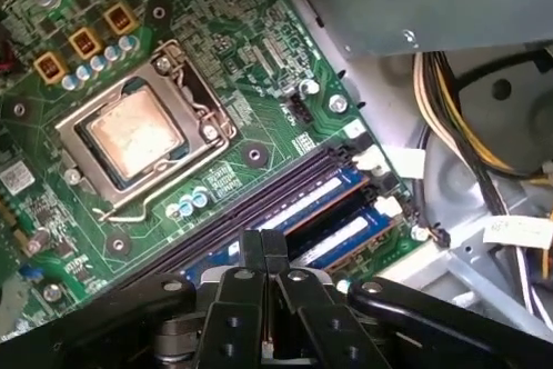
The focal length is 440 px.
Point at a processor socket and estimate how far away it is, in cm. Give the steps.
Pixel: (154, 125)
Opposite edges: (85, 175), (208, 86)
Span in pixels = √((208 - 85)² + (175 - 86)²) = 152 px
Physical span ≈ 6.7 cm
Distance = focal length · physical span / span in pixels = 440 · 6.7 / 152 = 19.4 cm
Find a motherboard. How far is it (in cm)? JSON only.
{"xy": [126, 83], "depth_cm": 18.9}
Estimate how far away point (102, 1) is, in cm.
18.9
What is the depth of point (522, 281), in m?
0.192
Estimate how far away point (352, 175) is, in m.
0.180
